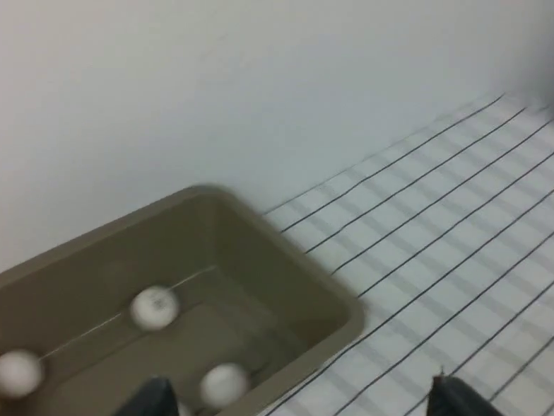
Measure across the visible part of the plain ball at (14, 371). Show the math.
True span ≈ 4.1 cm
Edge pixels: (7, 352), (24, 396)
Apparent span = √((24 - 7)² + (396 - 352)²) = 47 px
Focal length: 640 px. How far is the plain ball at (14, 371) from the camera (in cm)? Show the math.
Distance = focal length · true span / apparent span = 640 · 4.1 / 47 = 55.8 cm
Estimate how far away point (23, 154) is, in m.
0.483
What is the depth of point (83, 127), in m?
0.499
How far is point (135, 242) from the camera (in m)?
0.589
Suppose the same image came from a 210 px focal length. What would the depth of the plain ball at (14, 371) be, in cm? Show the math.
Distance = focal length · true span / apparent span = 210 · 4.1 / 47 = 18.3 cm
